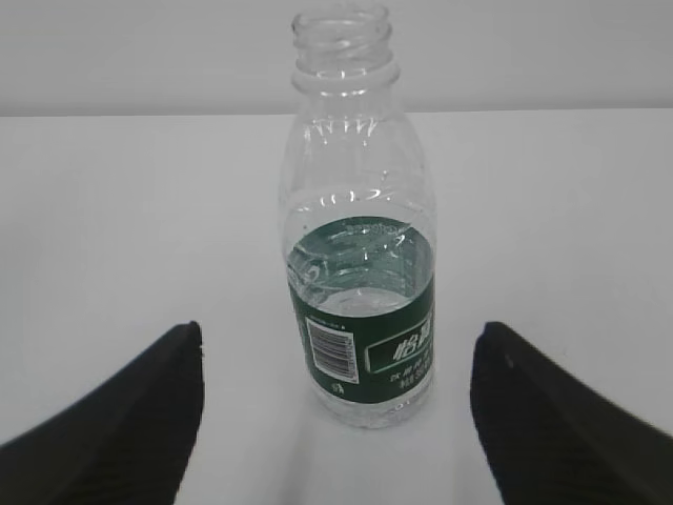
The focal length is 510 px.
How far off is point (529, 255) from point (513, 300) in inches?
1.66

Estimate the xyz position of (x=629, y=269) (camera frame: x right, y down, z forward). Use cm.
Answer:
(16.9, 2.1, 30.3)

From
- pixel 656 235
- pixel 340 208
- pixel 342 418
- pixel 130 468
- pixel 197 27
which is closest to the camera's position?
pixel 130 468

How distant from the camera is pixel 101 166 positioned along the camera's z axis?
461 mm

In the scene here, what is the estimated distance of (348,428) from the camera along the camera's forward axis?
0.238 metres

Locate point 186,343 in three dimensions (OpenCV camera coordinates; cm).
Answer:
(-3.1, 2.2, 10.5)

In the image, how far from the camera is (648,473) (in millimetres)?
65

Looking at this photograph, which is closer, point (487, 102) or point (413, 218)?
point (413, 218)

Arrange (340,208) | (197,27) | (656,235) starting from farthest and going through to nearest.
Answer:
(197,27) > (656,235) > (340,208)

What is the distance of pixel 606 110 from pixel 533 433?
1.481 feet

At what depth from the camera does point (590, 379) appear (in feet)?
0.812

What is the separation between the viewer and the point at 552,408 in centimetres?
8.1

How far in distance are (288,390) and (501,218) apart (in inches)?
7.43

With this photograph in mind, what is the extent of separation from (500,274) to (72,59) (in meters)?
0.469

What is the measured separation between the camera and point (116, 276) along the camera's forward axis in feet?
1.115

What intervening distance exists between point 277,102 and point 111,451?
48.2cm

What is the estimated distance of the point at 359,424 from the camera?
9.12 inches

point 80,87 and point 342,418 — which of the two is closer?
point 342,418

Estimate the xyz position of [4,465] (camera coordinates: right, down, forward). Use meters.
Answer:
(-0.043, 0.030, 0.066)

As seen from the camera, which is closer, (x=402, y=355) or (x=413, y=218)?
(x=402, y=355)

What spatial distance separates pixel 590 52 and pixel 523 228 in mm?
221

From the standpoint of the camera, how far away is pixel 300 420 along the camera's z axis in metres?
0.244

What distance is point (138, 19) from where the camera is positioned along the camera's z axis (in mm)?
489
